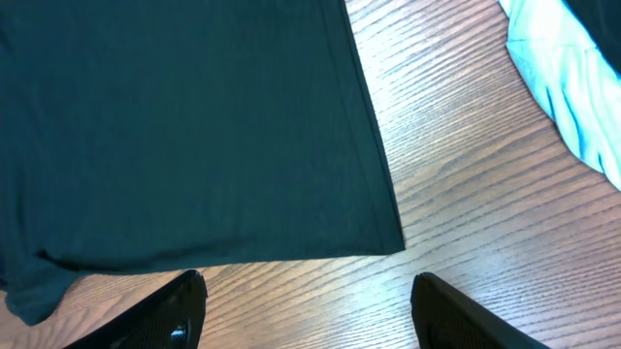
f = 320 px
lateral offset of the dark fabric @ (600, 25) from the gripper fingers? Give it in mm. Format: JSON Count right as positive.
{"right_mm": 195}
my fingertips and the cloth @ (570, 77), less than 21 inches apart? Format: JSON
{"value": true}
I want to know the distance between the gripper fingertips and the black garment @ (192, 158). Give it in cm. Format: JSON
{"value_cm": 28}
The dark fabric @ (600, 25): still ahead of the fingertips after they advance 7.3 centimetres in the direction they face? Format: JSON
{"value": true}
